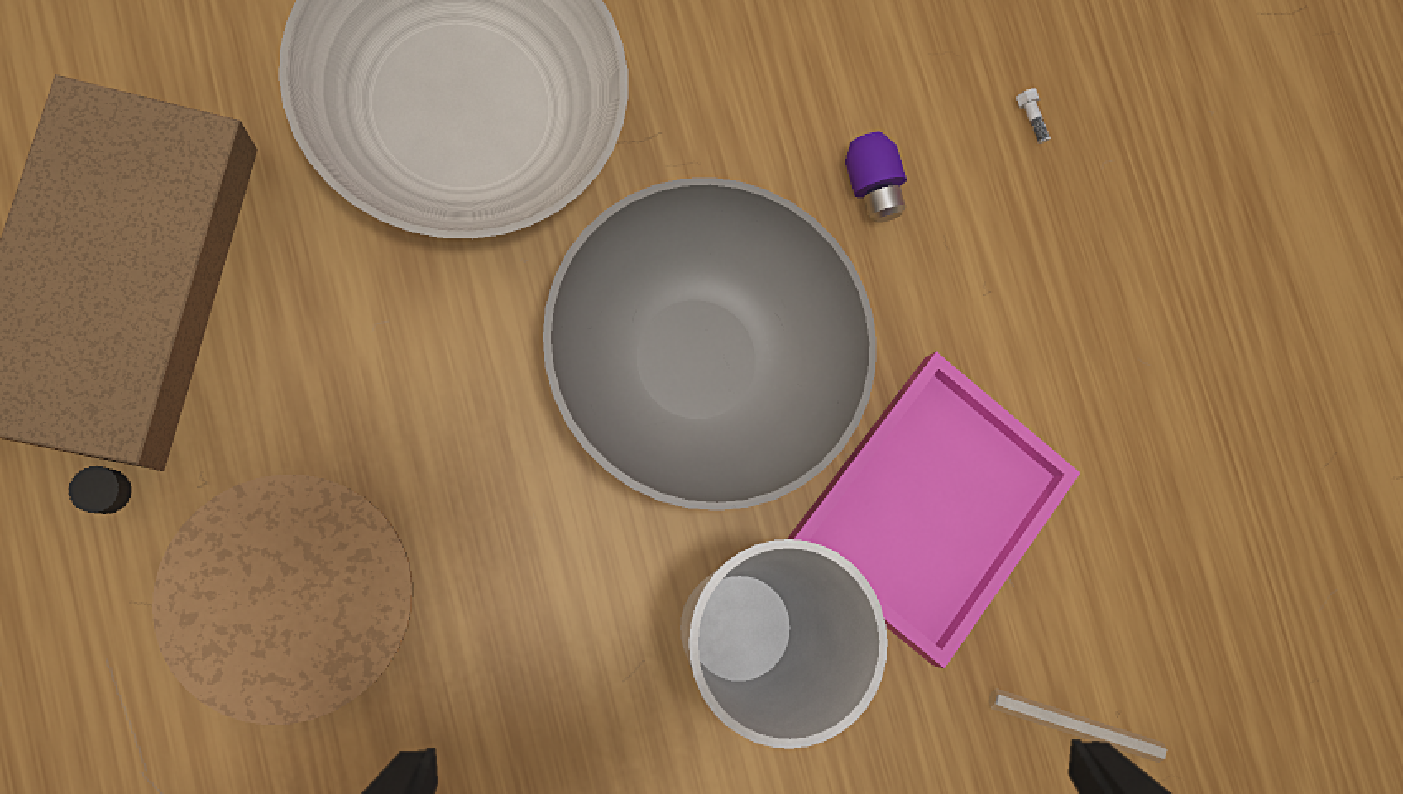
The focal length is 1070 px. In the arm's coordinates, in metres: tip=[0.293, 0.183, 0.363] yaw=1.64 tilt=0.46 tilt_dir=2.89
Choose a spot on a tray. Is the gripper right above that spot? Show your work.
Tray: at (938, 507)
Going straight down, the gripper lands at: (594, 631)
Error right in the image ≈ 0.147 m
Error up in the image ≈ 0.050 m
Image right, in the arm's axes = (cos(yaw), sin(yaw)) = (cos(1.64), sin(1.64)) = (-0.069, 0.998)
Image up, in the arm's axes = (-sin(yaw), cos(yaw)) = (-0.998, -0.069)
Move = error right × image right + error up × image up = 0.147 × (-0.069, 0.998) + 0.050 × (-0.998, -0.069) = (-0.060, 0.143) m
Goal = tip + move = (0.293, 0.183) + (-0.060, 0.143) = (0.233, 0.326) m
Length of the move = √((-0.060)² + 0.143²) = 0.155 m
Lined up (within 0.02 m)? 0.155 ≥ 0.02, so no
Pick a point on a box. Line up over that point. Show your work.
Box: at (113, 268)
Going straight down, the gripper lands at: (594, 631)
Error right in the image ≈ -0.178 m
Error up in the image ≈ 0.135 m
Image right, in the arm's axes = (cos(yaw), sin(yaw)) = (cos(1.64), sin(1.64)) = (-0.069, 0.998)
Image up, in the arm's axes = (-sin(yaw), cos(yaw)) = (-0.998, -0.069)
Move = error right × image right + error up × image up = -0.178 × (-0.069, 0.998) + 0.135 × (-0.998, -0.069) = (-0.122, -0.187) m
Goal = tip + move = (0.293, 0.183) + (-0.122, -0.187) = (0.171, -0.004) m
Length of the move = √((-0.122)² + (-0.187)²) = 0.223 m
Lined up already (within 0.02 m)? 0.223 ≥ 0.02, so no
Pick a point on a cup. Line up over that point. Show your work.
Cup: at (786, 642)
Going straight down, the gripper lands at: (594, 631)
Error right in the image ≈ 0.078 m
Error up in the image ≈ -0.005 m
Image right, in the arm's axes = (cos(yaw), sin(yaw)) = (cos(1.64), sin(1.64)) = (-0.069, 0.998)
Image up, in the arm's axes = (-sin(yaw), cos(yaw)) = (-0.998, -0.069)
Move = error right × image right + error up × image up = 0.078 × (-0.069, 0.998) + (-0.005) × (-0.998, -0.069) = (0.000, 0.078) m
Goal = tip + move = (0.293, 0.183) + (0.000, 0.078) = (0.293, 0.261) m
Length of the move = √(0.000² + 0.078²) = 0.078 m
Lined up already (within 0.02 m)? 0.078 ≥ 0.02, so no
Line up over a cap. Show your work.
Cap: at (100, 490)
Going straight down, the gripper lands at: (594, 631)
Error right in the image ≈ -0.183 m
Error up in the image ≈ 0.055 m
Image right, in the arm's axes = (cos(yaw), sin(yaw)) = (cos(1.64), sin(1.64)) = (-0.069, 0.998)
Image up, in the arm's axes = (-sin(yaw), cos(yaw)) = (-0.998, -0.069)
Move = error right × image right + error up × image up = -0.183 × (-0.069, 0.998) + 0.055 × (-0.998, -0.069) = (-0.042, -0.186) m
Goal = tip + move = (0.293, 0.183) + (-0.042, -0.186) = (0.251, -0.003) m
Length of the move = √((-0.042)² + (-0.186)²) = 0.191 m
Lined up already (within 0.02 m)? 0.191 ≥ 0.02, so no
